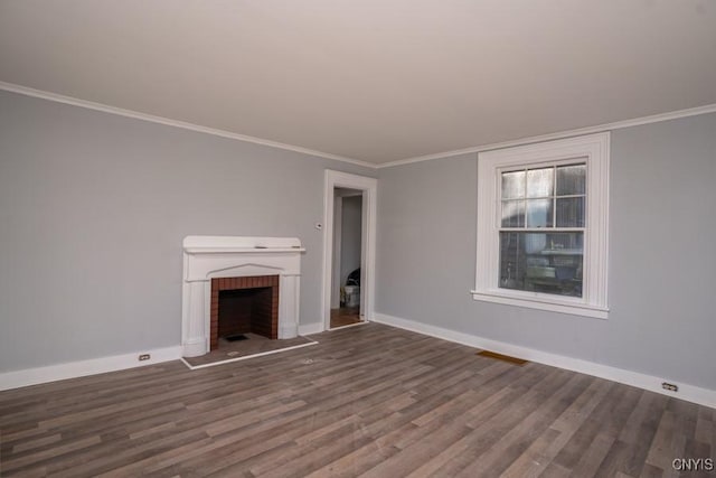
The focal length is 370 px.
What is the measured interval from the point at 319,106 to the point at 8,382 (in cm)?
359

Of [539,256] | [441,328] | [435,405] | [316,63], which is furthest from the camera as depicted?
[441,328]

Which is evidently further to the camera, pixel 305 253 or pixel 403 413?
pixel 305 253

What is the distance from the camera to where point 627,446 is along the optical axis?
99.3 inches

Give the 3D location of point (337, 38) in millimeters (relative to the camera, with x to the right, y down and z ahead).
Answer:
(-127, -1232, 2266)

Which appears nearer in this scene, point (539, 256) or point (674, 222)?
point (674, 222)

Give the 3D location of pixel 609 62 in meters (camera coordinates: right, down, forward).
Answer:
(1.67, -1.17, 2.44)

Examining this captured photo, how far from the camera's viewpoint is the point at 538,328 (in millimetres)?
4195

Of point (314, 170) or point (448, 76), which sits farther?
point (314, 170)

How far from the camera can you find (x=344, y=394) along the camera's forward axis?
322 cm

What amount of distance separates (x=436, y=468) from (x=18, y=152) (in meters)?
4.12

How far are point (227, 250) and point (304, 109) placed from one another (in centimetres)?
186

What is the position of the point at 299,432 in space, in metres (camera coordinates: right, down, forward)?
(-0.41, 1.36, 2.59)

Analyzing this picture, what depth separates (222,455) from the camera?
7.55 feet

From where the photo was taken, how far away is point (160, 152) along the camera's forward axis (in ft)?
12.8

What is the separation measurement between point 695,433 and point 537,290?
1879 millimetres

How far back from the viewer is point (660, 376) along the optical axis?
3396mm

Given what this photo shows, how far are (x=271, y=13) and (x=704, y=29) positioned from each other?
239 centimetres

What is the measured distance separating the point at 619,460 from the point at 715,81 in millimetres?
2743

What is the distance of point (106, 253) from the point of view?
142 inches

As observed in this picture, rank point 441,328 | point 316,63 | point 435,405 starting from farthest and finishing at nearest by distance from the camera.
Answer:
point 441,328 > point 435,405 > point 316,63

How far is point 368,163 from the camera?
5.88 meters

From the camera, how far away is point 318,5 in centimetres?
195
